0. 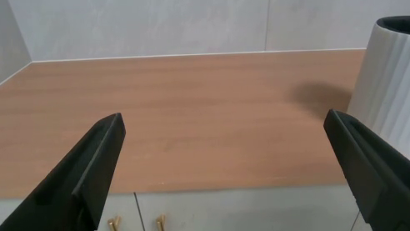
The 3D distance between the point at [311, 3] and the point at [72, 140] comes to 753 millimeters.
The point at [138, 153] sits 435 millimeters from the camera.
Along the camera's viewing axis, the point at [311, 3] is 817 millimeters out.
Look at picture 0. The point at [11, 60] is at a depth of 740 millimeters.
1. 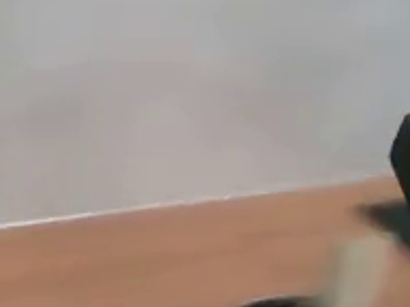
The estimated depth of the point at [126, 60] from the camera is 793 millimeters.
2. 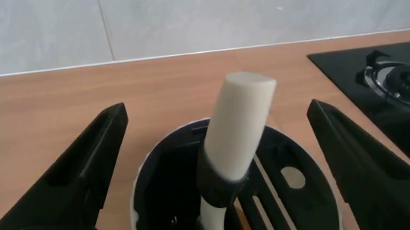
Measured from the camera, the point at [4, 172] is 339 millimeters away.
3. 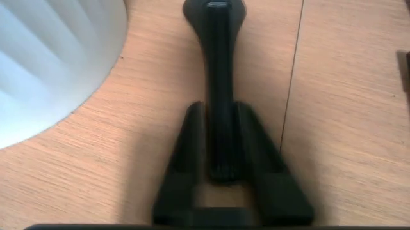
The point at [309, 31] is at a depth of 150 millimeters.
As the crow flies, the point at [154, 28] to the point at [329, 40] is 128 millimeters.
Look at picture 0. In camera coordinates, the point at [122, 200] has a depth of 396 millimeters.
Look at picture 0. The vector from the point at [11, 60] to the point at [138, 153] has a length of 564 millimeters.
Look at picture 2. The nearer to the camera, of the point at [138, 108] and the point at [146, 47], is the point at [138, 108].
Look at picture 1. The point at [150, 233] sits 836 millimeters from the camera.
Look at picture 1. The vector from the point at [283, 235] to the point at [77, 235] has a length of 257 millimeters.
